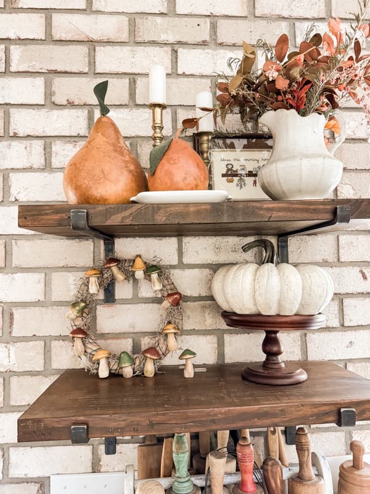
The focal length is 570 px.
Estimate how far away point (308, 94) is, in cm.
122.9
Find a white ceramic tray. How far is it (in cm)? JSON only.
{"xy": [180, 196], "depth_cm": 115.0}
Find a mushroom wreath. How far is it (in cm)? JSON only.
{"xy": [124, 358], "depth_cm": 133.8}
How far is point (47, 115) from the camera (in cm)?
146.5
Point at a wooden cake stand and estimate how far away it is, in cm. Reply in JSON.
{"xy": [274, 346], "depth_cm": 132.1}
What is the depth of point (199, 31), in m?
1.497
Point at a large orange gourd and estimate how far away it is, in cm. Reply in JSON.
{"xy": [103, 165], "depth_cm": 120.0}
